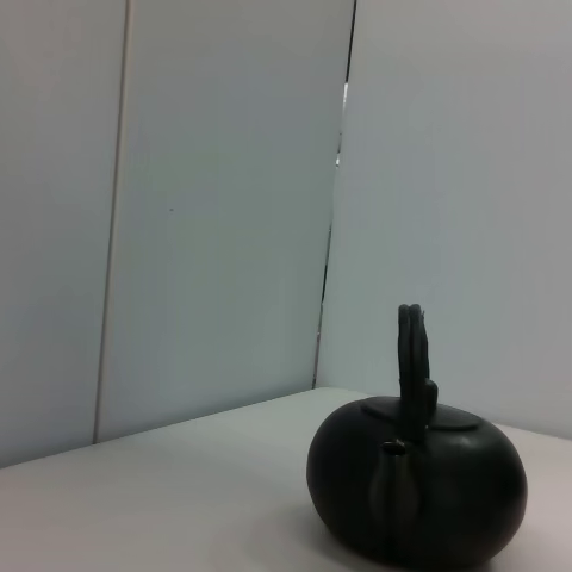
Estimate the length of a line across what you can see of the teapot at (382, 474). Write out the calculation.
Physical size ~ 11.4 cm
Opposite edges: (319, 517), (472, 415)
Size in pixels = sqrt((472 - 319)**2 + (517 - 415)**2) = 184 px
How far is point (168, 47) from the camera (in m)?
0.639
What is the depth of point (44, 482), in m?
0.532
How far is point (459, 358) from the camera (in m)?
0.849
